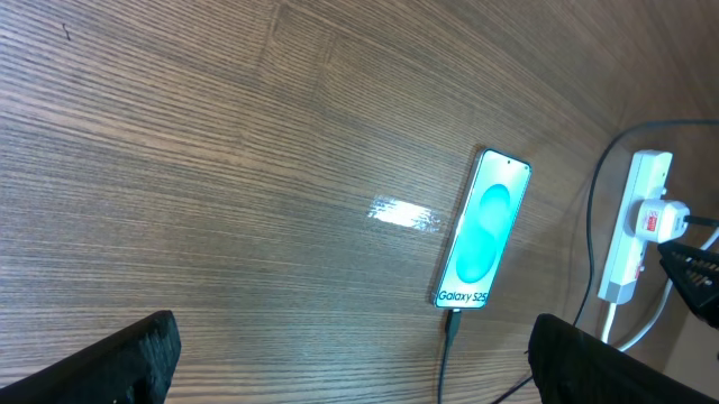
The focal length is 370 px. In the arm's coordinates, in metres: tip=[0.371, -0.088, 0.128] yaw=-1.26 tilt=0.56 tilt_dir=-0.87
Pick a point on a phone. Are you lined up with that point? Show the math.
Phone: at (500, 173)
Going straight down, the gripper lands at: (236, 206)
Offset right in the image: about 0.220 m
Offset up in the image: about 0.005 m
Image right, in the arm's axes = (cos(yaw), sin(yaw)) = (cos(-1.26), sin(-1.26)) = (0.306, -0.952)
Image up, in the arm's axes = (-sin(yaw), cos(yaw)) = (0.952, 0.306)
Move = offset right * image right + offset up * image up = 0.220 * (0.306, -0.952) + 0.005 * (0.952, 0.306) = (0.072, -0.208) m
New position = tip + move = (0.371, -0.088) + (0.072, -0.208) = (0.443, -0.296) m
Length of the move = sqrt(0.072^2 + (-0.208)^2) = 0.220 m
Lined up (within 0.02 m)? 0.220 >= 0.02, so no
